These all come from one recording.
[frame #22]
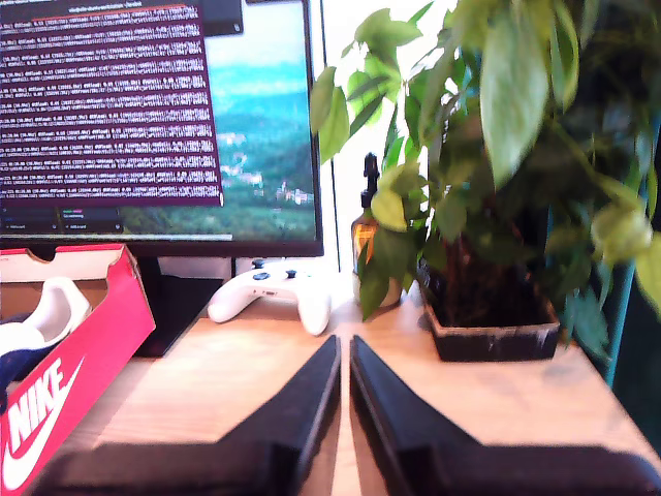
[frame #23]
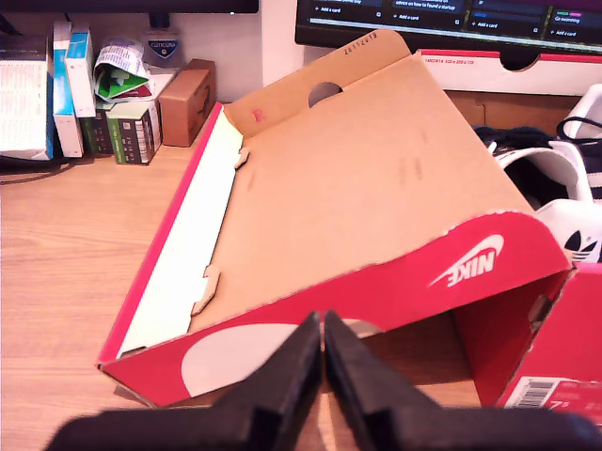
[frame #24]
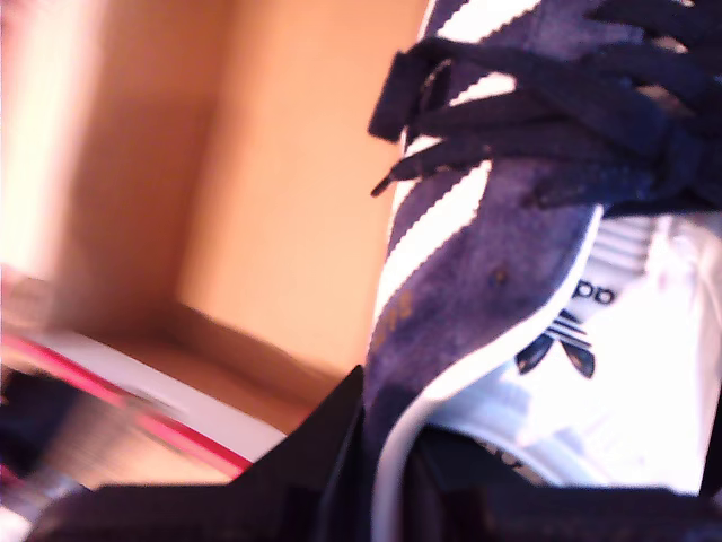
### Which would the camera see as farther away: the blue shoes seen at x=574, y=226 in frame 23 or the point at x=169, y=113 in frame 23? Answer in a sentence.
It's the point at x=169, y=113 in frame 23.

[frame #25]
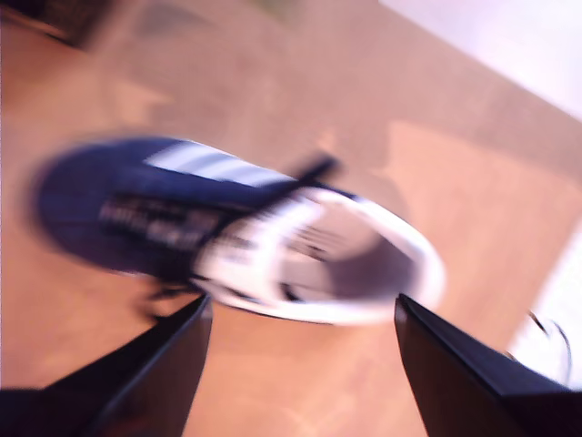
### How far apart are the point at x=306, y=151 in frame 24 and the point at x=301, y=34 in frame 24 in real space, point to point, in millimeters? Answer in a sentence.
It's about 87 millimeters.

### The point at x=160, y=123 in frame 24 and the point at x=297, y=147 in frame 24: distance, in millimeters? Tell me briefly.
Close to 95 millimeters.

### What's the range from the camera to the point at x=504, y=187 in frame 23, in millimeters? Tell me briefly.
Approximately 210 millimeters.

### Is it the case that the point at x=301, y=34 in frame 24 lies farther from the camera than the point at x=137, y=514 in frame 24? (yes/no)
Yes

